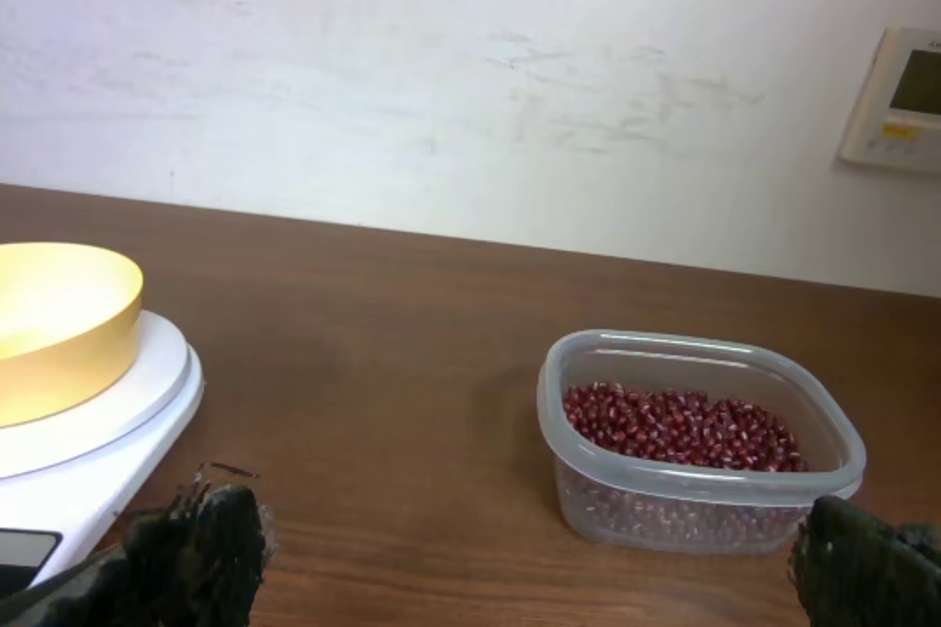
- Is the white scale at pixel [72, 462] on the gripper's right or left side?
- It's left for the white scale at pixel [72, 462].
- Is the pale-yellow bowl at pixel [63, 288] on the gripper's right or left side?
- It's left for the pale-yellow bowl at pixel [63, 288].
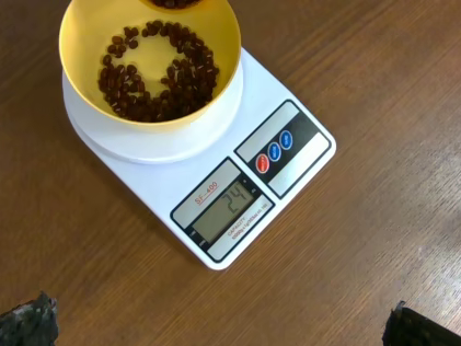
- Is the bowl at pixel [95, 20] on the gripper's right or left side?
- It's left for the bowl at pixel [95, 20].
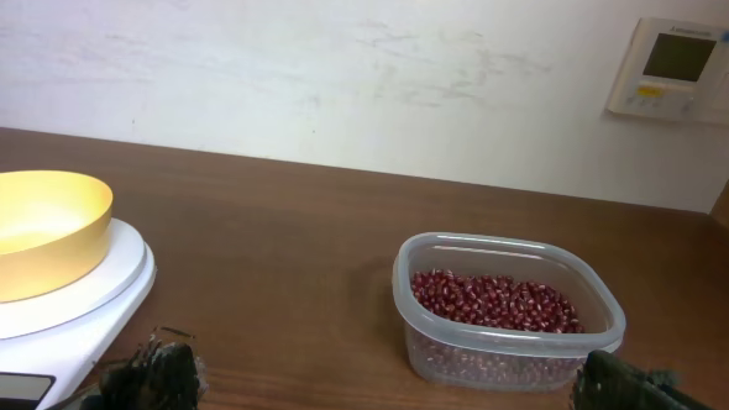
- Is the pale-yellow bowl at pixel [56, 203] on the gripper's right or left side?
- It's left for the pale-yellow bowl at pixel [56, 203].
